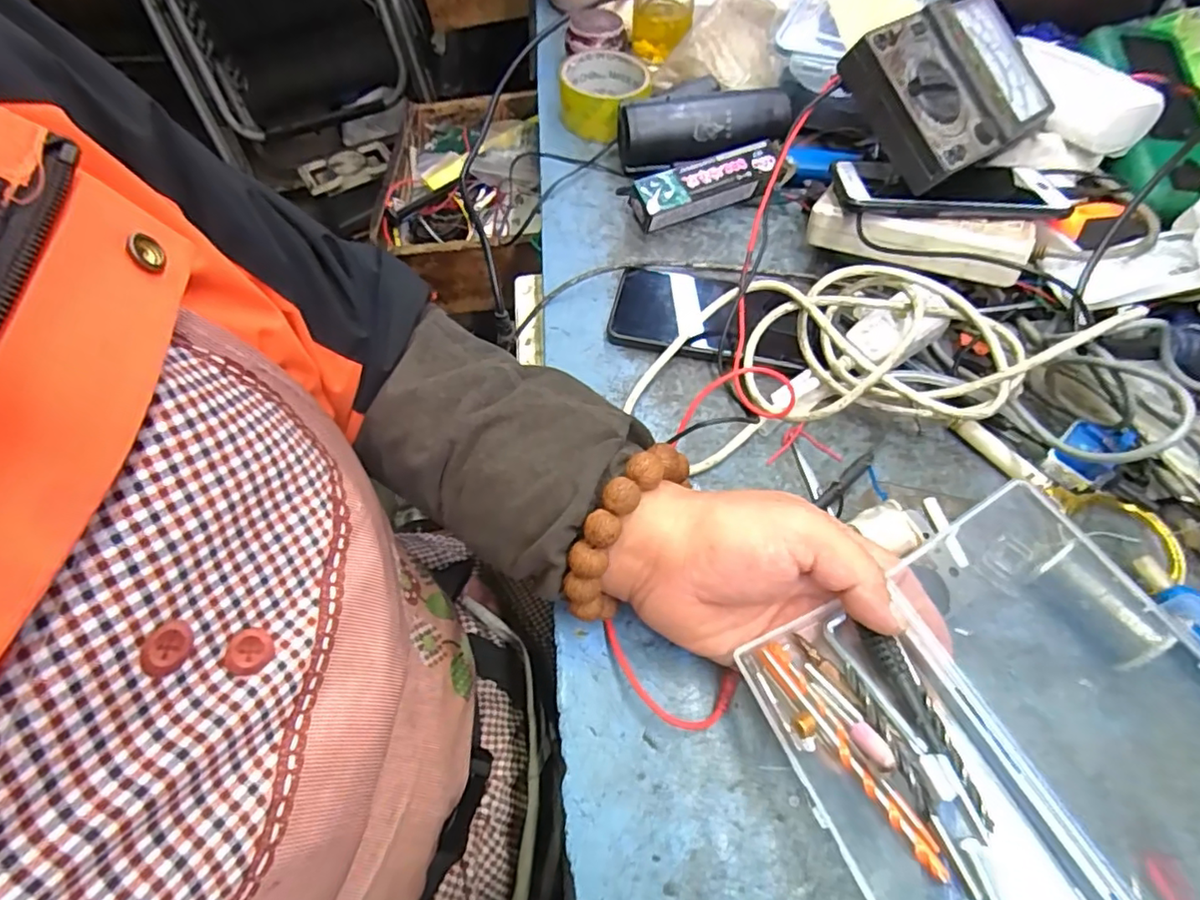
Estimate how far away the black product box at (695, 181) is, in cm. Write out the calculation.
Opposite edges: (630, 205), (777, 155)
Actual size ≈ 13.5 cm
Size in pixels = √((777 − 630)² + (205 − 155)²) = 155 px
Focal length ≈ 600 px
Distance from the camera = focal length × actual size / size in pixels = 600 × 13.5 / 155 = 52.3 cm
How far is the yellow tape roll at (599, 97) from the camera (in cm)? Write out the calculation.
Opposite edges: (604, 50), (604, 145)
Actual size ≈ 9.4 cm
Size in pixels = 145 − 50 = 95 px
Distance from the camera = focal length × actual size / size in pixels = 600 × 9.4 / 95 = 59.4 cm
